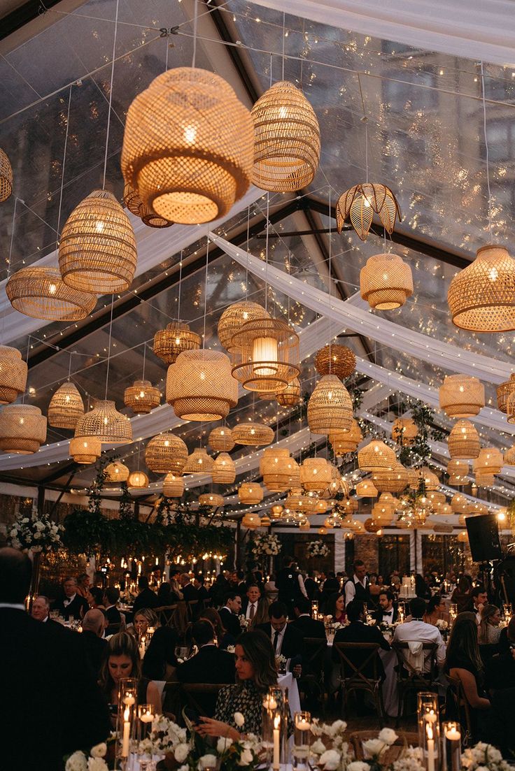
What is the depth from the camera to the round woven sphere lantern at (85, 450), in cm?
857.8
